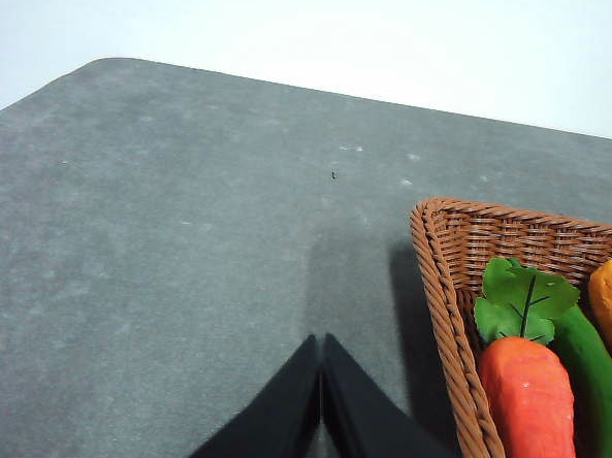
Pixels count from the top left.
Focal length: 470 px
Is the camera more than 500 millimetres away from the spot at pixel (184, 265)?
no
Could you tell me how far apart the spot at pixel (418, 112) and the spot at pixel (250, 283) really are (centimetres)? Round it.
roughly 48 centimetres
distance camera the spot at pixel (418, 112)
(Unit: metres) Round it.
Somewhere near 0.71 metres.
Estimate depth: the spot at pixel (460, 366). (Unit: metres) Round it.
Close to 0.20 metres.
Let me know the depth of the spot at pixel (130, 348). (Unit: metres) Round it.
Roughly 0.27 metres.
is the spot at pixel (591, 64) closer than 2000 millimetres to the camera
yes
